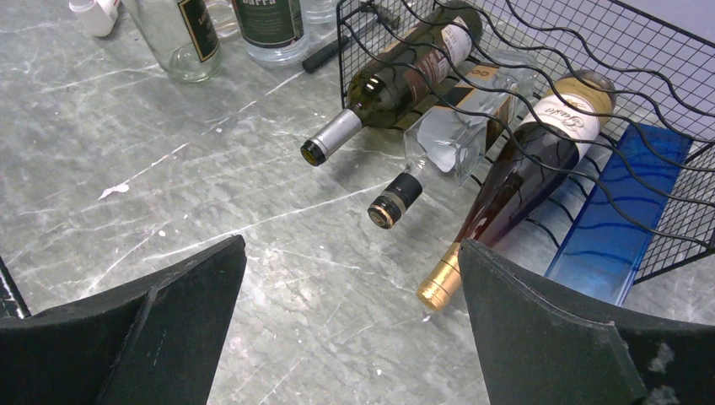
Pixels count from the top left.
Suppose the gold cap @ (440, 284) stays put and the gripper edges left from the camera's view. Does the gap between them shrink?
no
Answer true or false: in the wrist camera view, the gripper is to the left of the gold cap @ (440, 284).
true
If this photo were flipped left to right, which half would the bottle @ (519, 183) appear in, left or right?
left
